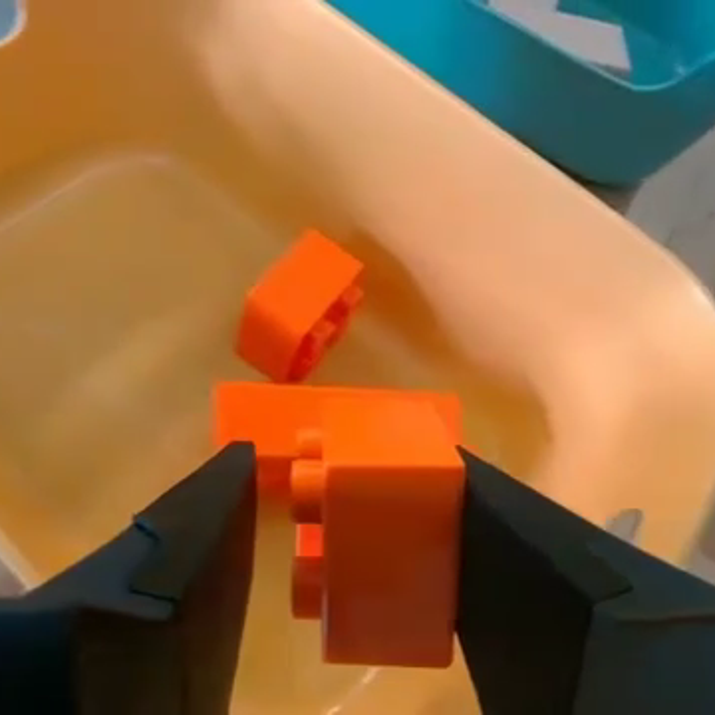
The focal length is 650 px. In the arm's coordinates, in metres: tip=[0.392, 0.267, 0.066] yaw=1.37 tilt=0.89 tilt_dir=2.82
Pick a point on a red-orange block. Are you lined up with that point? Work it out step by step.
Red-orange block: pixel (384, 547)
Where the gripper would land if it went straight down: (352, 476)
Gap right in the image ≈ -0.001 m
Gap up in the image ≈ -0.017 m
Image right, in the arm's axes = (cos(yaw), sin(yaw)) = (cos(1.37), sin(1.37)) = (0.199, 0.980)
Image up, in the arm's axes = (-sin(yaw), cos(yaw)) = (-0.980, 0.199)
Move = gap right · image right + gap up · image up = -0.001 · (0.199, 0.980) + (-0.017) · (-0.980, 0.199) = (0.016, -0.004) m
Target = tip + move = (0.392, 0.267) + (0.016, -0.004) = (0.408, 0.263) m
Distance to move = √(0.016² + (-0.004)²) = 0.016 m
Lined up (within 0.02 m)? 0.016 < 0.02, so yes
